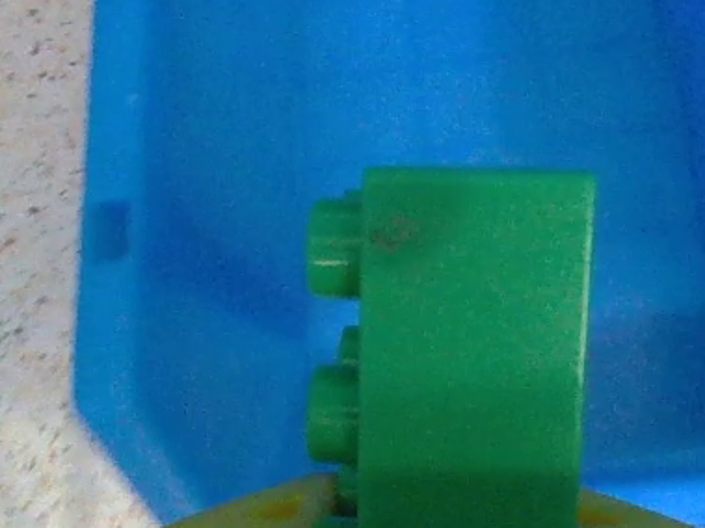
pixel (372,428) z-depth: 0.065 m
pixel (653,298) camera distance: 0.213 m
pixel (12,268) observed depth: 0.260 m
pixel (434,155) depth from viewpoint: 0.239 m
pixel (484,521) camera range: 0.064 m
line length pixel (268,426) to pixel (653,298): 0.120 m
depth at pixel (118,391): 0.122 m
